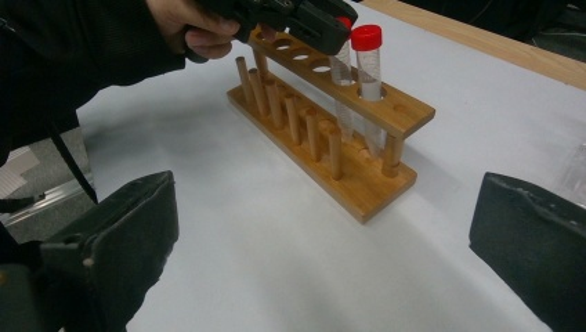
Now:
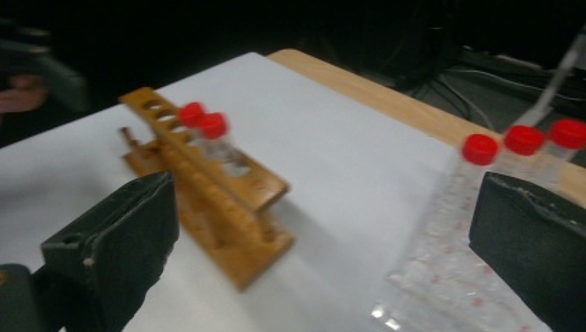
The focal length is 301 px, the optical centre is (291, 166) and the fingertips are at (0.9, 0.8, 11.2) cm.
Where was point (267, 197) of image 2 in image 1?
[414, 121]
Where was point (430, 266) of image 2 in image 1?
out of view
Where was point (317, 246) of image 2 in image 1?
[439, 187]
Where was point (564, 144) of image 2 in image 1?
out of view
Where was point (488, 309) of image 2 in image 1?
out of view
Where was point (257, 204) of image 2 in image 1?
[404, 127]
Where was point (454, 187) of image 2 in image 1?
out of view
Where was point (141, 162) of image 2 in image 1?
[252, 95]
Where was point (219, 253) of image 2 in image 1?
[339, 184]
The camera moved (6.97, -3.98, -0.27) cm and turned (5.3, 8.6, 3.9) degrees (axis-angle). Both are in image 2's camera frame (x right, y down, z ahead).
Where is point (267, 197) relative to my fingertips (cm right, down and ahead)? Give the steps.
Match in image 1: (414, 121)
Lens distortion: small
Corrected for the turn = (414, 121) rotated by (-5.3, -8.6, -3.9) degrees = (361, 144)
Disparity in x = 361 - 267 = 94 px
Pixels from centre = 361 - 291 = 70 px
Depth = (focal length · move right - pixels from centre · move ahead) / disparity = (301 · 6.97 - 70 · (-0.27)) / 94 = (2097.97 - (-18.9)) / 94 = 2116.87 / 94 = 22.5 cm
Right of the camera = (x - centre x) · depth / focal length = (267 - 291) · 22.5 / 301 = -1.8 cm
Down from the camera = (y - centre y) · depth / focal length = (197 - 166) · 22.5 / 301 = 2.3 cm
From the fingertips = (right, down, depth) - fingertips = (-1.8, 2.3, 22.5) - (0.9, 0.8, 11.2) = (-2.7, 1.5, 11.3) cm
Is that point where the fingertips would close? no
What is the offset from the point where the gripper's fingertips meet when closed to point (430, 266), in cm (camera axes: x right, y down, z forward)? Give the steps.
Match in image 1: out of view, so can't triangulate
Estimated depth ≈ 19.6 cm
Right of the camera = (x - centre x) · depth / focal length = (430 - 291) · 19.6 / 301 = 9.1 cm
Down from the camera = (y - centre y) · depth / focal length = (266 - 166) · 19.6 / 301 = 6.5 cm
From the fingertips = (right, down, depth) - fingertips = (9.1, 6.5, 19.6) - (0.9, 0.8, 11.2) = (8.2, 5.7, 8.4) cm
Is that point where the fingertips would close? no
